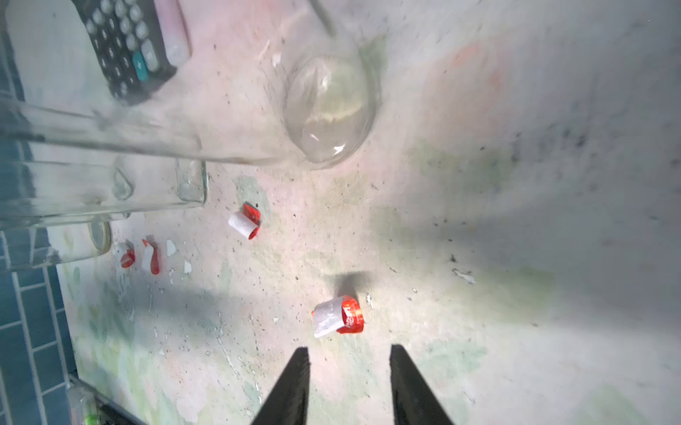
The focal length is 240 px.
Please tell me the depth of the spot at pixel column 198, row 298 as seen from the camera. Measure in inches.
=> 10.2 inches
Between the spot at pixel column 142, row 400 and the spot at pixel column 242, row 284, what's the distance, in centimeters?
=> 32.3 centimeters
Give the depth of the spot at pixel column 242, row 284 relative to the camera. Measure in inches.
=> 8.6 inches
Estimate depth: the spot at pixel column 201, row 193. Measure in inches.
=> 9.3 inches
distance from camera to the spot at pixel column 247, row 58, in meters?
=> 0.191 meters
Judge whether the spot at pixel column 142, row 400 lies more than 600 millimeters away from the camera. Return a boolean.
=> false
